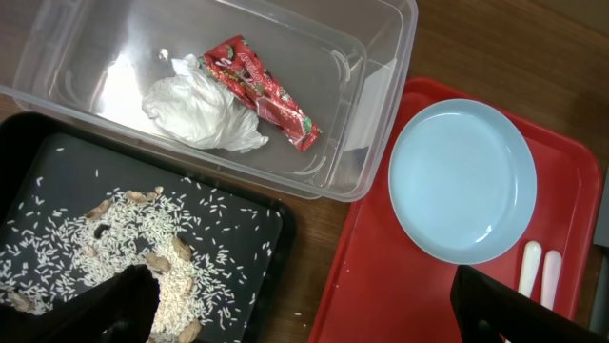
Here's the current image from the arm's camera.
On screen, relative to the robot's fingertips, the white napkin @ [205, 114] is higher.
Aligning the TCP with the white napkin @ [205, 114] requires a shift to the left.
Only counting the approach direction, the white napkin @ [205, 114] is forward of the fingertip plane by 8.0 in.
